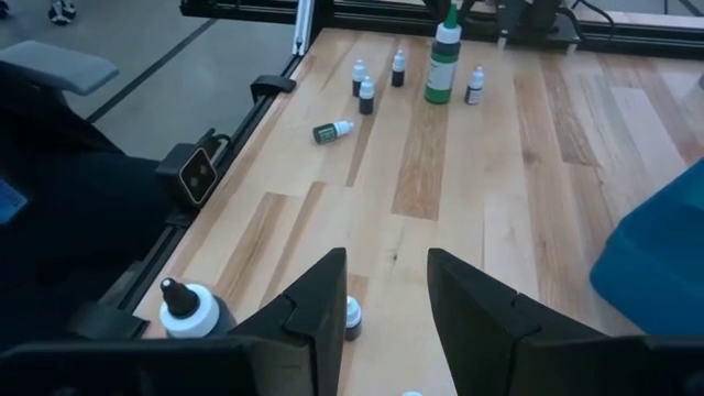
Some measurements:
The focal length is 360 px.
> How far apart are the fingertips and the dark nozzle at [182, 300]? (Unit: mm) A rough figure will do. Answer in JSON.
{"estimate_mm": 124}
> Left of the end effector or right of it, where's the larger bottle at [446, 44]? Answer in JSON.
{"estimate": "right"}
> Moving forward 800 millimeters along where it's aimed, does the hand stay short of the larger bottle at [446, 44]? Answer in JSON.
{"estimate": false}
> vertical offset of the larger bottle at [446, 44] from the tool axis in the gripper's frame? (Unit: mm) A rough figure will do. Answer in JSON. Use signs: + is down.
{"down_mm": -80}
